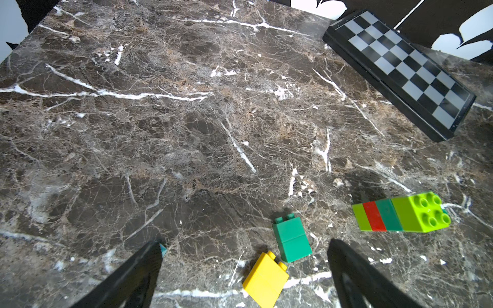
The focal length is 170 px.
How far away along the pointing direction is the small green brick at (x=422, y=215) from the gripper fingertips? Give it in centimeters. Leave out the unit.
5.9

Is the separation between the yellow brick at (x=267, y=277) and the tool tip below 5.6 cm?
no

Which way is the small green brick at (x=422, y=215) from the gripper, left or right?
right

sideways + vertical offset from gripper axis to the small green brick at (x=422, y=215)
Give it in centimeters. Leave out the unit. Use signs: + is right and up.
[17.3, -4.0]

